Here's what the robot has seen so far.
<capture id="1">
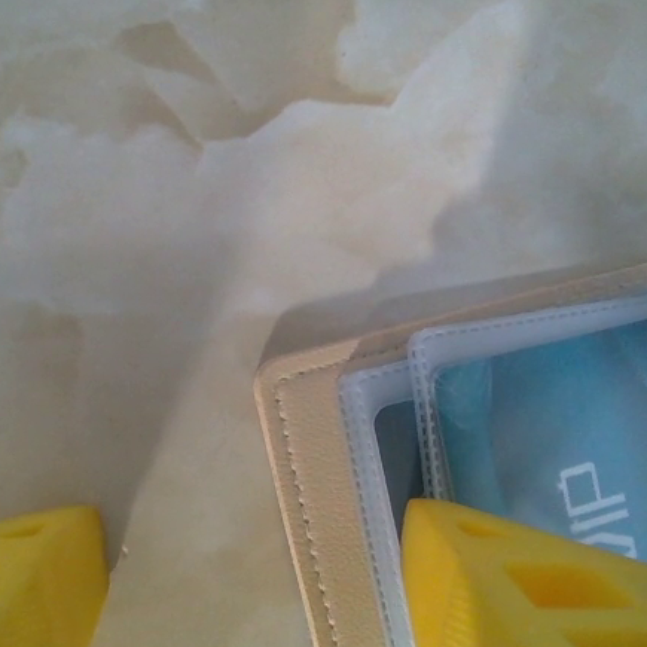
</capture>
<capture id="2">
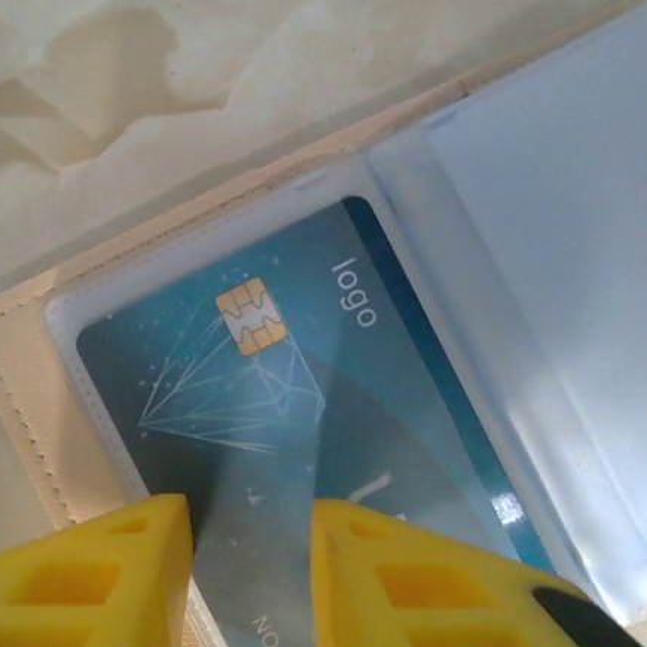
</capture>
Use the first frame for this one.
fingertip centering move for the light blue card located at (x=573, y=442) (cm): right: 5.6 / up: 0.8
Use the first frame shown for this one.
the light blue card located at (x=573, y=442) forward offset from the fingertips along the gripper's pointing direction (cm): 1.1
